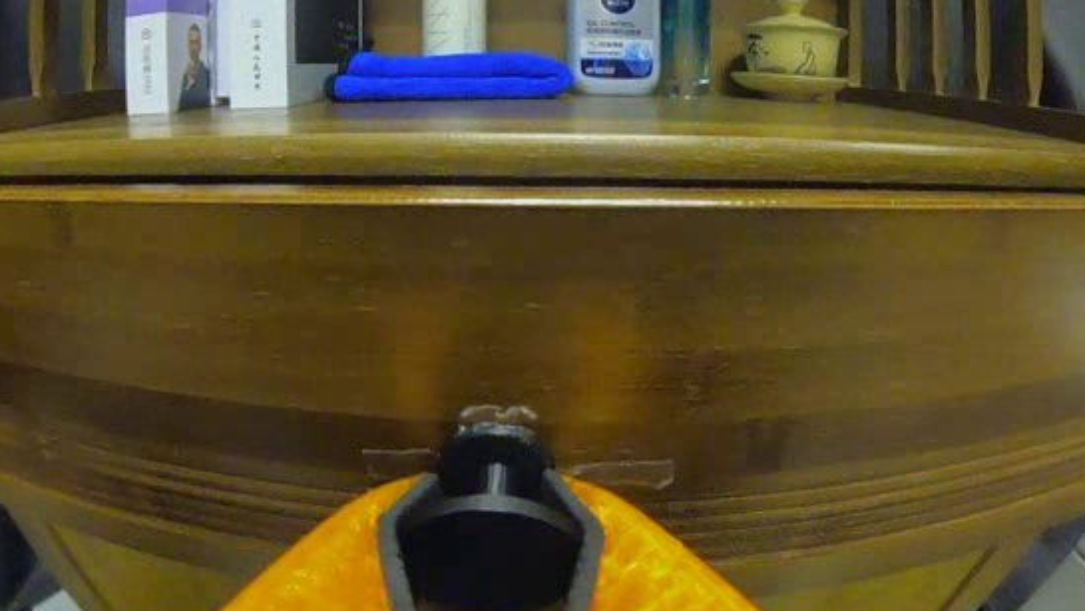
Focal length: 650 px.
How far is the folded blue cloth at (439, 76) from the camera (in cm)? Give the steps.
Actual size ≈ 13.5 cm
Opposite edges: (333, 78), (570, 75)
Apparent size = √((570 - 333)² + (78 - 75)²) = 237 px
Depth = focal length × actual size / apparent size = 650 × 13.5 / 237 = 37.0 cm
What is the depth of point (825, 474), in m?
0.16
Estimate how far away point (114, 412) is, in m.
0.16
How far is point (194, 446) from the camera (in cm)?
16.0
